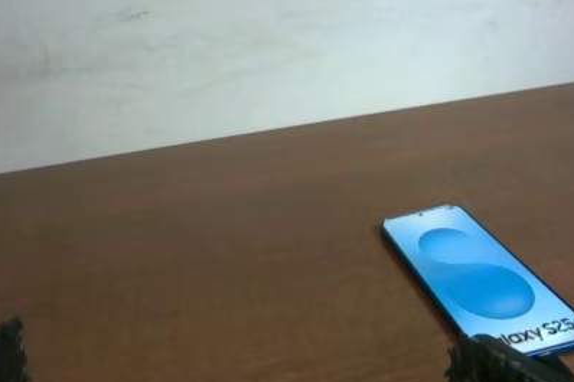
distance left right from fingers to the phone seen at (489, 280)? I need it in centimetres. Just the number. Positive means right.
+17.3
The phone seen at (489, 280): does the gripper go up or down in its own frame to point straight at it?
down
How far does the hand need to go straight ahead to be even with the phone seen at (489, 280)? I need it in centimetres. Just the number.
19.9
